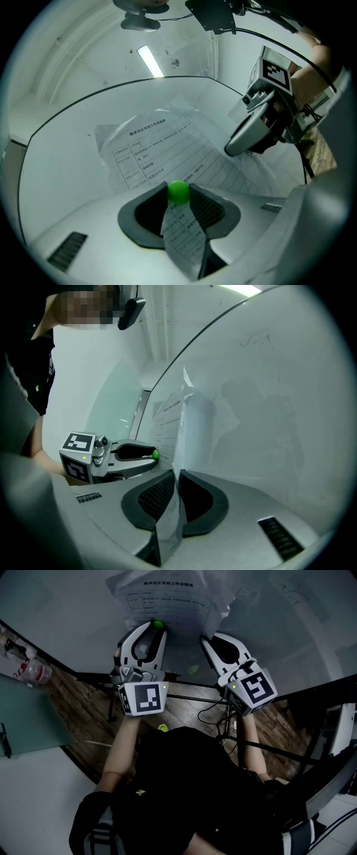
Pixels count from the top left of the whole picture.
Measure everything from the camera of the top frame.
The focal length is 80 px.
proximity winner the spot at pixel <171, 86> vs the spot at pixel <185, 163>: The spot at pixel <185, 163>.
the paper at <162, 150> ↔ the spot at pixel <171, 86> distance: 287 mm.
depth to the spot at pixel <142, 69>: 1447 mm.
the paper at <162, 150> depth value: 128 mm.
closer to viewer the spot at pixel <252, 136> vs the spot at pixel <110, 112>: The spot at pixel <252, 136>.
